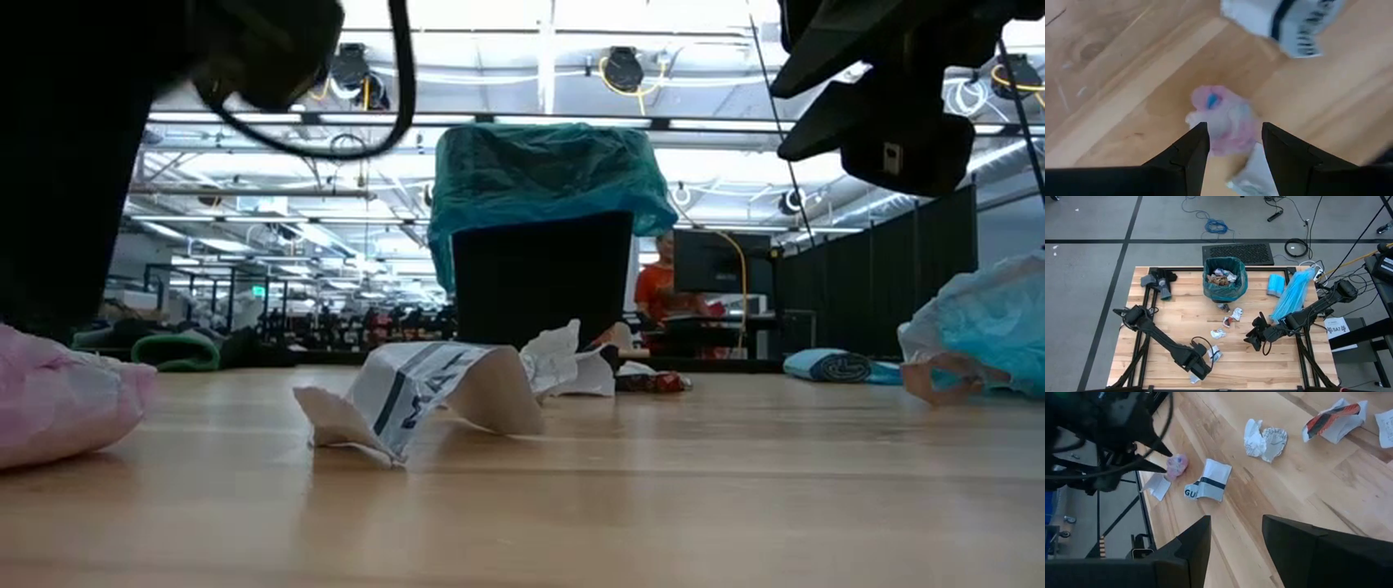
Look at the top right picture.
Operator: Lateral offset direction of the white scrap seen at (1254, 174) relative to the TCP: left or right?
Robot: My answer: right.
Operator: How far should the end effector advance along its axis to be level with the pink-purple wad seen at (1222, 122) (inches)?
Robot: 0.5 in in the pointing direction.
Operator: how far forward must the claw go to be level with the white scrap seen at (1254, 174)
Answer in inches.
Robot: Roughly 1.2 in ahead of the tips.
